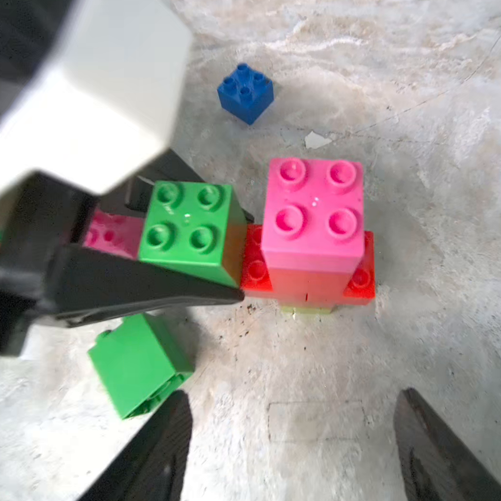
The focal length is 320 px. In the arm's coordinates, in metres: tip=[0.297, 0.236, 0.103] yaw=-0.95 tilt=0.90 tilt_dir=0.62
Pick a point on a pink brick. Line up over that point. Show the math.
Pink brick: at (315, 209)
Where the gripper would land: (287, 396)
Gap right in the picture ~ 0.008 m
Gap up in the picture ~ 0.056 m
Picture right, in the arm's axes = (cos(yaw), sin(yaw)) = (cos(-0.95), sin(-0.95)) = (0.582, -0.813)
Picture up, in the arm's axes = (-sin(yaw), cos(yaw)) = (0.813, 0.582)
Move = gap right * picture right + gap up * picture up = 0.008 * (0.582, -0.813) + 0.056 * (0.813, 0.582) = (0.050, 0.026) m
Target = tip + move = (0.297, 0.236) + (0.050, 0.026) = (0.347, 0.262) m
Length of the move = sqrt(0.050**2 + 0.026**2) = 0.056 m
Lined up to begin with (within 0.02 m)? 0.056 >= 0.02, so no
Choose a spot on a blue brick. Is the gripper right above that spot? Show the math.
Blue brick: at (245, 91)
Where the gripper would land: (287, 396)
Gap right in the picture ~ -0.033 m
Gap up in the picture ~ 0.197 m
Picture right, in the arm's axes = (cos(yaw), sin(yaw)) = (cos(-0.95), sin(-0.95)) = (0.582, -0.813)
Picture up, in the arm's axes = (-sin(yaw), cos(yaw)) = (0.813, 0.582)
Move = gap right * picture right + gap up * picture up = -0.033 * (0.582, -0.813) + 0.197 * (0.813, 0.582) = (0.141, 0.141) m
Target = tip + move = (0.297, 0.236) + (0.141, 0.141) = (0.438, 0.377) m
Length of the move = sqrt(0.141**2 + 0.141**2) = 0.199 m
Lined up (within 0.02 m)? 0.199 >= 0.02, so no
